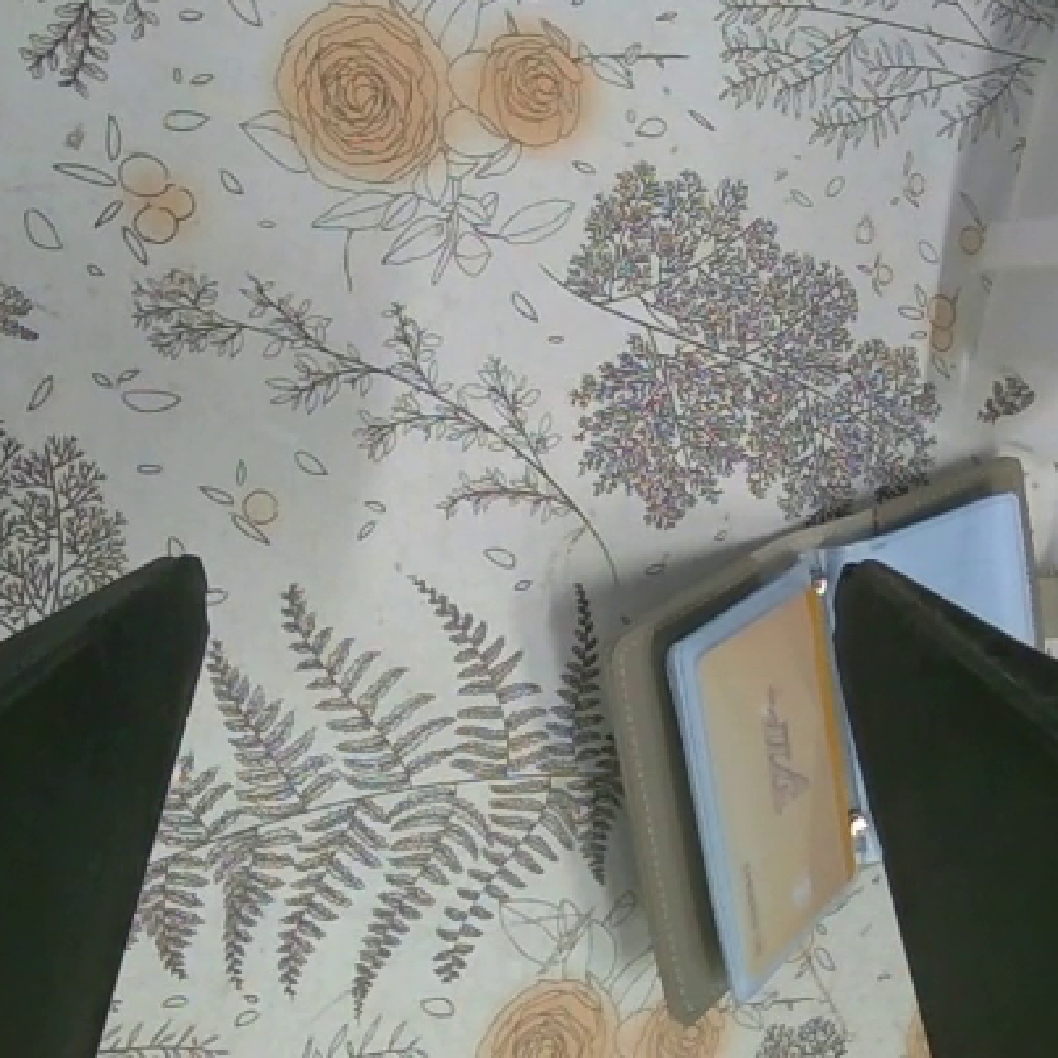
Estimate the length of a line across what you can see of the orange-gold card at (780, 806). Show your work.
Real size ≈ 8.6 cm
Endpoints: (761, 617), (794, 941)
Size in the image = √((794 - 761)² + (941 - 617)²) = 326 px
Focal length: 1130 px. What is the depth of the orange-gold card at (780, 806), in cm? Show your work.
Distance = focal length × real size / size in the image = 1130 × 8.6 / 326 = 29.8 cm
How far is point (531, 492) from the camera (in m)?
0.271
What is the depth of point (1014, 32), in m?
0.332
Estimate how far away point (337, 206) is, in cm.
24.6
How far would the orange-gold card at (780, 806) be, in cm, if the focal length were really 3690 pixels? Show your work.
Distance = focal length × real size / size in the image = 3690 × 8.6 / 326 = 97.3 cm
